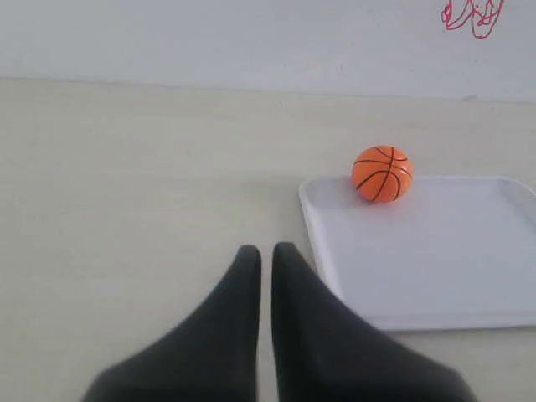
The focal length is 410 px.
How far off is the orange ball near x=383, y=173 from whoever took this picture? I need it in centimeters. approximately 40.9 cm
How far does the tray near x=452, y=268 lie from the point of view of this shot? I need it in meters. approximately 0.371 m
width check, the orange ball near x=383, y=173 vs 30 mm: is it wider yes
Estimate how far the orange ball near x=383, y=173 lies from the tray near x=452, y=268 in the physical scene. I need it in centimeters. approximately 10.6 cm
